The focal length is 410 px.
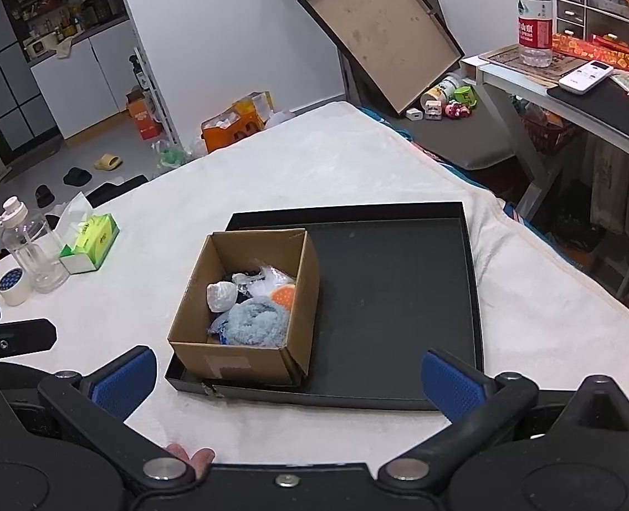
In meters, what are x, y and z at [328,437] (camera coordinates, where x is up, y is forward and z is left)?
(-0.222, 0.471, -0.020)

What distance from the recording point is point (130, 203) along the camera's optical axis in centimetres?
97.8

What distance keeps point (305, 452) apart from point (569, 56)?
0.792 metres

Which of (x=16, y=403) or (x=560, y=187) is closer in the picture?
(x=16, y=403)

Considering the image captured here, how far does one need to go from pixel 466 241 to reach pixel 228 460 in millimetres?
468

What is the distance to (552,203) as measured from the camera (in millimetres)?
960

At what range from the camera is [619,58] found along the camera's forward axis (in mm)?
553

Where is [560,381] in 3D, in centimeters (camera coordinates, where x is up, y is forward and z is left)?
(-16.0, 44.5, -31.7)

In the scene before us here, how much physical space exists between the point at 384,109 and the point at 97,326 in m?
0.883

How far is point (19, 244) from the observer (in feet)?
2.430

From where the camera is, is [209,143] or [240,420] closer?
[240,420]

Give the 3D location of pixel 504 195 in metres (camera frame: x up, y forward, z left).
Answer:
(0.146, 0.948, -0.474)

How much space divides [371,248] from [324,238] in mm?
89

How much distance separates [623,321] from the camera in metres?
0.466

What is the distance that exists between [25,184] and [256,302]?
9.337 feet

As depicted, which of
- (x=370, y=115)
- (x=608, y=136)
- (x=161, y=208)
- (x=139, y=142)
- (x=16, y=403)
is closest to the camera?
(x=16, y=403)

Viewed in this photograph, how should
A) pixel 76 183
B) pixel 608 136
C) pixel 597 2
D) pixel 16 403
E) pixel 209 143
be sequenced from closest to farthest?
pixel 16 403, pixel 608 136, pixel 597 2, pixel 209 143, pixel 76 183

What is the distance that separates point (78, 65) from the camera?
7.897 feet

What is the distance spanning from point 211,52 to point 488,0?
1.264m

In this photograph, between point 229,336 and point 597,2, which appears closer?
point 229,336

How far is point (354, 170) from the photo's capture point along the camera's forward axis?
86.7 centimetres

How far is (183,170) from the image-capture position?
1.037 meters

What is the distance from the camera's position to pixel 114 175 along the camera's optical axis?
2143mm
